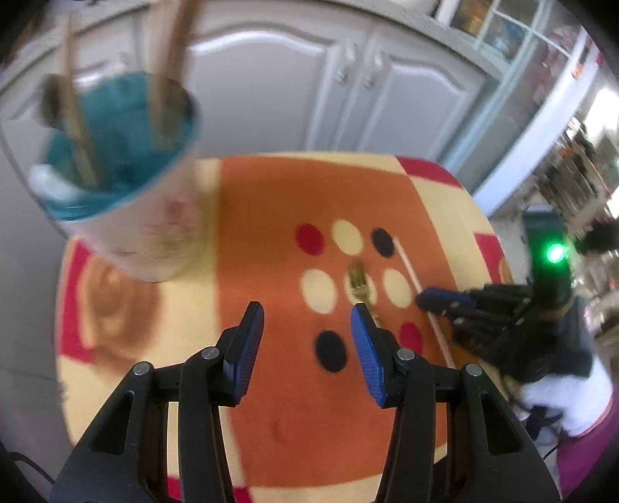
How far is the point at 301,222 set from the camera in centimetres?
23.9

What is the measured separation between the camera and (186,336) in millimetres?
165

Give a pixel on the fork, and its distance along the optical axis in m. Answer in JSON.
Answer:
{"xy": [358, 281], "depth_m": 0.217}

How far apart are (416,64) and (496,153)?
589mm

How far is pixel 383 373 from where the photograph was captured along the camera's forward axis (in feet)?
0.230

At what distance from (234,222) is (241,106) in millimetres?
345

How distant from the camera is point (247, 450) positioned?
12.9 cm

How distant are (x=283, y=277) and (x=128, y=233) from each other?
0.132 metres

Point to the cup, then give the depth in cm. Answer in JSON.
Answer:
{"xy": [128, 217], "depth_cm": 9.7}

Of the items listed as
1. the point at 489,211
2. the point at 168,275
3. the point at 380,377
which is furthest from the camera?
the point at 489,211

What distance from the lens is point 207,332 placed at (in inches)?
6.69

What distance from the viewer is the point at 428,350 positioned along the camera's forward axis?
0.195 meters

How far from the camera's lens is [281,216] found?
0.780ft

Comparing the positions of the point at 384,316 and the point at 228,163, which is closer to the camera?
the point at 384,316

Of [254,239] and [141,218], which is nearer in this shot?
[141,218]

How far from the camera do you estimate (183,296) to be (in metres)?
0.180

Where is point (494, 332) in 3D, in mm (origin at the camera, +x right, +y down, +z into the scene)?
(128, 54, 118)

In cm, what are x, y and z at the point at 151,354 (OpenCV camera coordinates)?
(-12.4, 8.1, 15.0)

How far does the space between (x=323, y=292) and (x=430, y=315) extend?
115 millimetres
